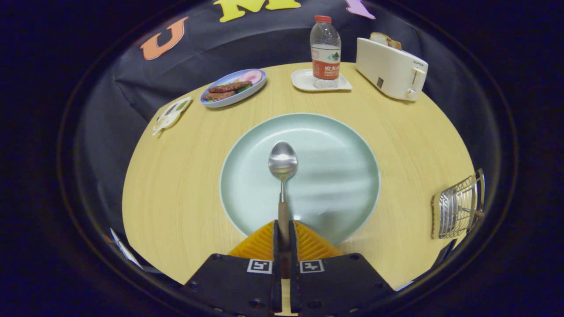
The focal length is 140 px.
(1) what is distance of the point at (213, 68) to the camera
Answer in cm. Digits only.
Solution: 44
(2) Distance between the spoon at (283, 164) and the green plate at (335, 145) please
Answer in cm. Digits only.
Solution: 8
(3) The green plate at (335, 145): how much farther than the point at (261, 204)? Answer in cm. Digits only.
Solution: 3
